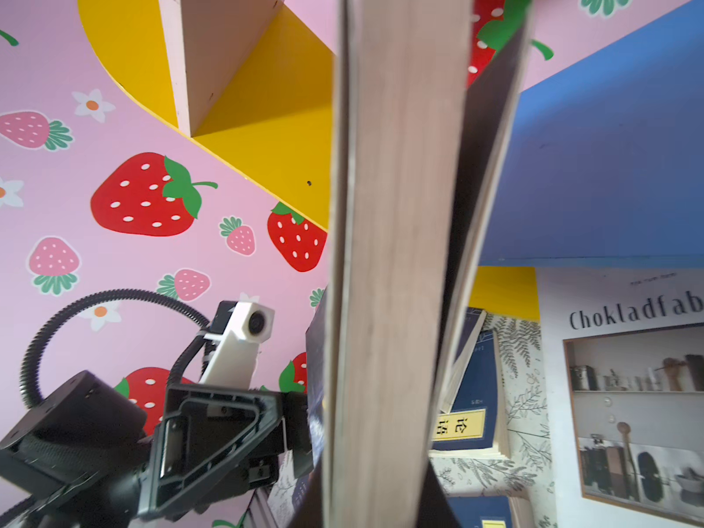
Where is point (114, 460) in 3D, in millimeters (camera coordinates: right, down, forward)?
(-179, 139, 242)

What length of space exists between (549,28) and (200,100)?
0.44 meters

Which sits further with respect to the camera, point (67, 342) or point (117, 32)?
point (67, 342)

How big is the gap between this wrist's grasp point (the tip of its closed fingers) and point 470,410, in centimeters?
29.3

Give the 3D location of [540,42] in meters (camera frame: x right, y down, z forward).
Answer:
(0.264, -0.292, 0.388)

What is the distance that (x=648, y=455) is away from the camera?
18.2cm

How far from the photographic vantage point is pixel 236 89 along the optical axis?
34.2cm

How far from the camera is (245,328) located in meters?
0.27

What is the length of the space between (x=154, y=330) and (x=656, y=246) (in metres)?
0.76

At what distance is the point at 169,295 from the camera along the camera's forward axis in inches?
25.91

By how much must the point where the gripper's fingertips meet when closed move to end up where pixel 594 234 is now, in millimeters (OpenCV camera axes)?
(146, -66, 78)

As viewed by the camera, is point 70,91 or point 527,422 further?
point 70,91

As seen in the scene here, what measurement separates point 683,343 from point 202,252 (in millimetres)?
761

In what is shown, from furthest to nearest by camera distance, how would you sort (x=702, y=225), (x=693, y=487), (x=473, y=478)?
1. (x=473, y=478)
2. (x=693, y=487)
3. (x=702, y=225)

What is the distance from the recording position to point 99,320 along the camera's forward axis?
1.981 ft

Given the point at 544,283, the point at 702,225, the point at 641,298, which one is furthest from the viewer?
the point at 544,283

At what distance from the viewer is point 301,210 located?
378mm

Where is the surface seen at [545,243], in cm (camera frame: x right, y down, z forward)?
(13.7, -1.4, 19.8)

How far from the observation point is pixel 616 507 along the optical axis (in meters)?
0.19

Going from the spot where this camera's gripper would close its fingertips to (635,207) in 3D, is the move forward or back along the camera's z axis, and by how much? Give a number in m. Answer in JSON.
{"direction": "forward", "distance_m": 0.064}

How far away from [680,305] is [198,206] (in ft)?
2.57

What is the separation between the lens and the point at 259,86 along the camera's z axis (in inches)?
13.94

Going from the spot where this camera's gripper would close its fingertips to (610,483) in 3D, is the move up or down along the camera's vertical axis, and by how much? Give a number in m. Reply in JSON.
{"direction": "down", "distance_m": 0.094}

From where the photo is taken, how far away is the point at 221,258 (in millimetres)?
710

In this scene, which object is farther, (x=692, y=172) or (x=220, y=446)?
(x=220, y=446)

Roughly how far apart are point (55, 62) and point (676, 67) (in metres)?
0.92

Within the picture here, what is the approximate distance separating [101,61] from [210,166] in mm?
434
